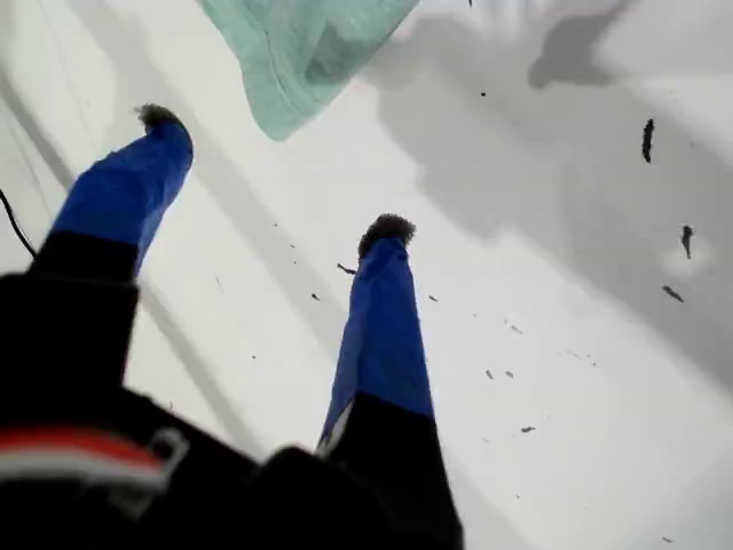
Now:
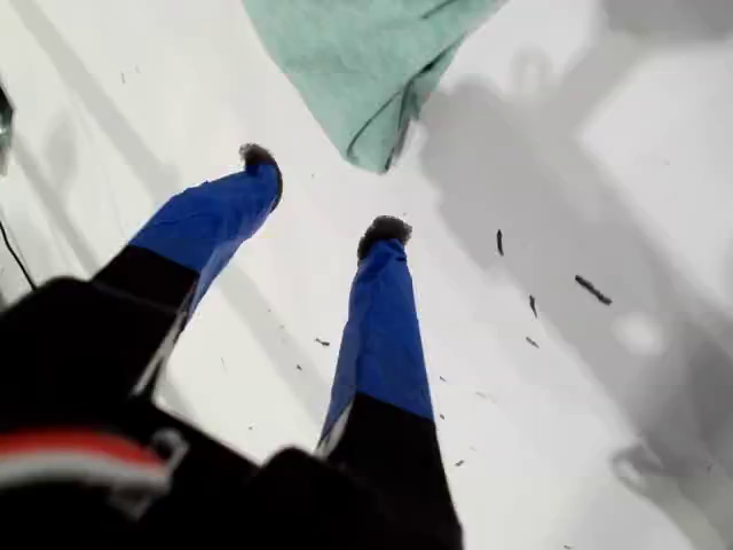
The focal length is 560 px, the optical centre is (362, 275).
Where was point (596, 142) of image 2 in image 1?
out of view
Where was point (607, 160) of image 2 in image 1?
out of view
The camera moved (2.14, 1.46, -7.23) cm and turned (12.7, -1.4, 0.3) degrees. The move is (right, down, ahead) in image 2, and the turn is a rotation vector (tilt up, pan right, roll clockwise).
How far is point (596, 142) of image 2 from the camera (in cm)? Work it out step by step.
Match in image 1: out of view, so can't triangulate
Depth by eye ≈ 18.1 cm
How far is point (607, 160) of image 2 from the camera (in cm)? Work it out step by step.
Match in image 1: out of view, so can't triangulate
Depth by eye ≈ 18.0 cm
